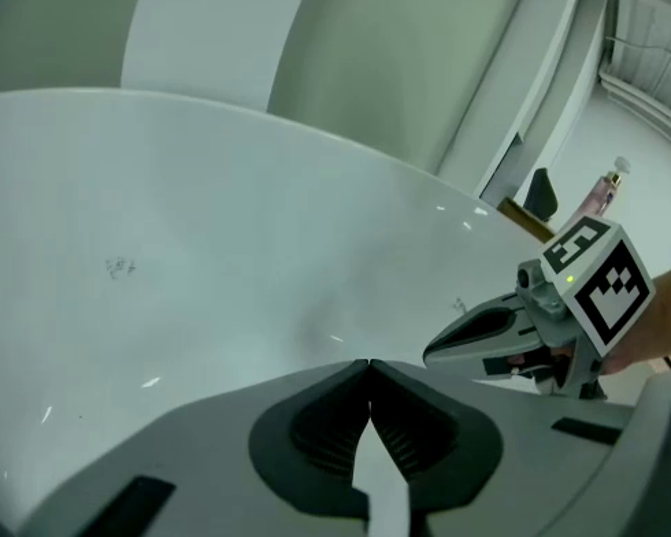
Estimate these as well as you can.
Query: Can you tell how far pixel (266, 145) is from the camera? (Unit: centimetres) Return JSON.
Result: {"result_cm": 26.3}
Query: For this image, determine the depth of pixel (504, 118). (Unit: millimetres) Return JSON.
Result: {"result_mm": 531}
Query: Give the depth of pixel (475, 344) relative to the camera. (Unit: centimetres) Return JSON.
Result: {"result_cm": 14.1}
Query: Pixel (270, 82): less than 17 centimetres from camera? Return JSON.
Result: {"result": false}
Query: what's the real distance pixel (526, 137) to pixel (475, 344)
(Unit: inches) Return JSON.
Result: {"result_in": 69.3}
